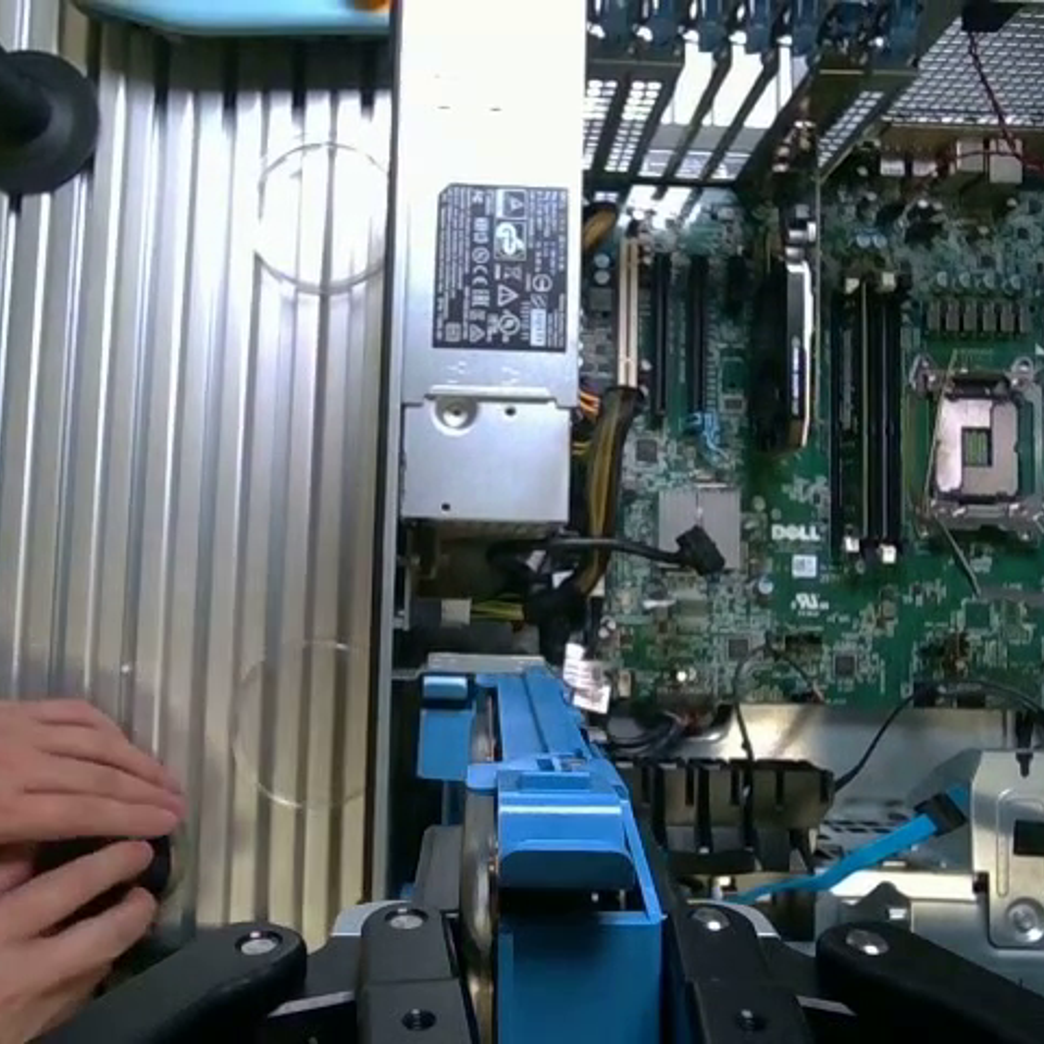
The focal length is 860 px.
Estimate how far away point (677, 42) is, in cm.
36.0
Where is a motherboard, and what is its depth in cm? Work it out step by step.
Location: (908, 483)
Edge pixels: (864, 170), (864, 707)
Size in the image = 707 - 170 = 537 px
Physical size ≈ 29.9 cm
Depth = focal length * physical size / size in the image = 860 * 29.9 / 537 = 47.9 cm
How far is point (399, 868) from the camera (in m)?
0.359
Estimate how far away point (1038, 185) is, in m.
0.482
